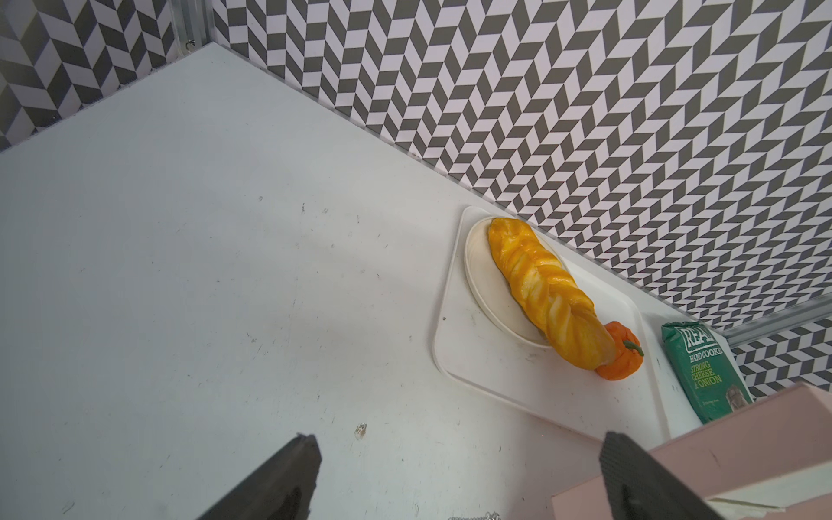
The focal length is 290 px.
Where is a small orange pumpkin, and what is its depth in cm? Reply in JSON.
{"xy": [625, 365], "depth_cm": 38.8}
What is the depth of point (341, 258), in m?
0.327
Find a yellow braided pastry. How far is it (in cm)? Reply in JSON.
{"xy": [556, 304], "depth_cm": 36.2}
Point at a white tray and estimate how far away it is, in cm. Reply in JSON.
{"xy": [521, 374], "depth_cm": 35.7}
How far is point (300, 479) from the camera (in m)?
0.083
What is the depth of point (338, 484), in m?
0.225
